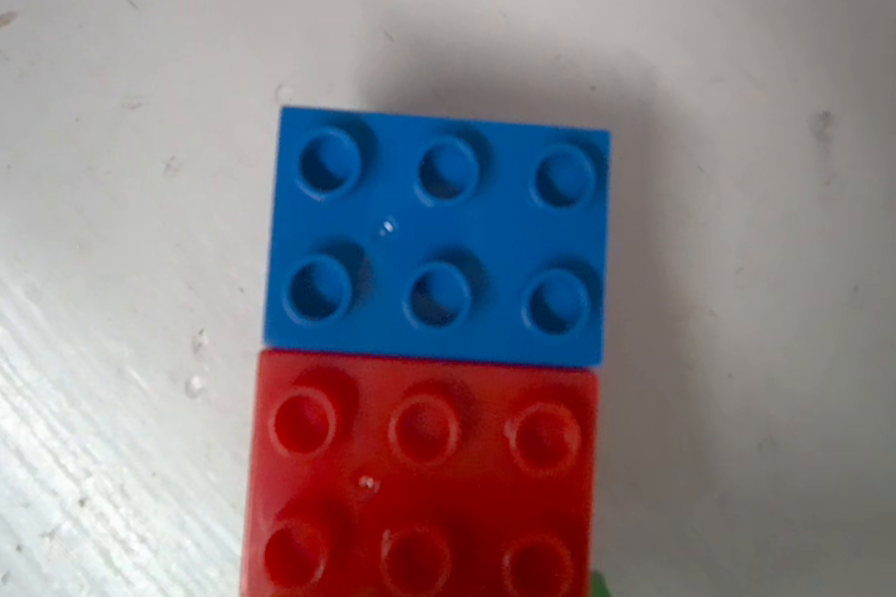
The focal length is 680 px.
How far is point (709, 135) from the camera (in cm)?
12.4
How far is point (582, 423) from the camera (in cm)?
8.5
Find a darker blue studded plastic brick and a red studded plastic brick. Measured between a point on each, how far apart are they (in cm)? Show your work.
Darker blue studded plastic brick: pixel (436, 220), depth ≈ 8.5 cm
Red studded plastic brick: pixel (422, 467), depth ≈ 8.1 cm
Gap across the image ≈ 2.8 cm
Depth gap = 8.5 - 8.1 = 0.4 cm
Straight-line distance = √(gap across the image² + depth gap²) = √(2.8² + 0.4²) = 2.8 cm
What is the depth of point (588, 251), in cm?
8.6
